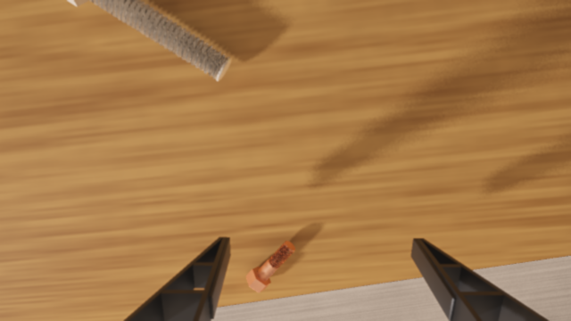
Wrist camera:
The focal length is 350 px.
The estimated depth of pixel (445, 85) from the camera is 13.4 cm.
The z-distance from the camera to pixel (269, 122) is 14.1 cm.
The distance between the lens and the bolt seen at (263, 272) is 15.4 cm.
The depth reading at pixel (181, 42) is 12.1 cm.
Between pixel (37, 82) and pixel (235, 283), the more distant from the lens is pixel (235, 283).
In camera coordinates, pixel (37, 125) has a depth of 14.5 cm.
